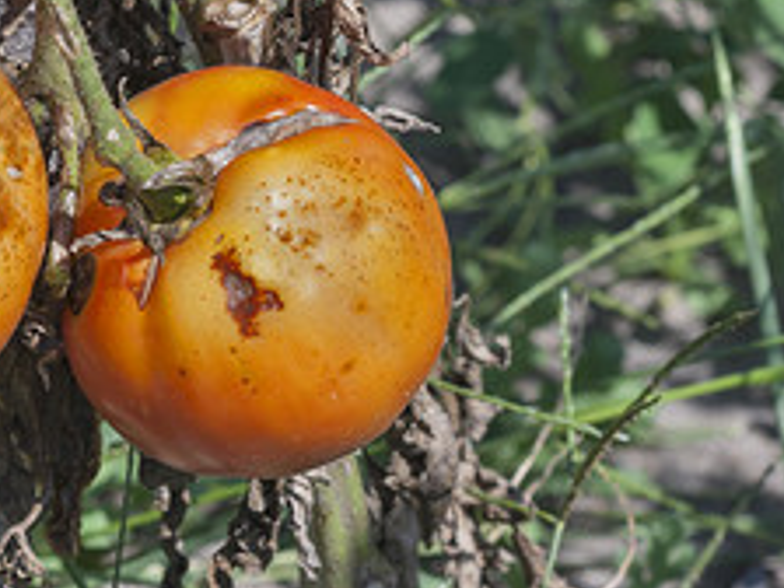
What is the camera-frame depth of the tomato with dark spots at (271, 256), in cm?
75.4
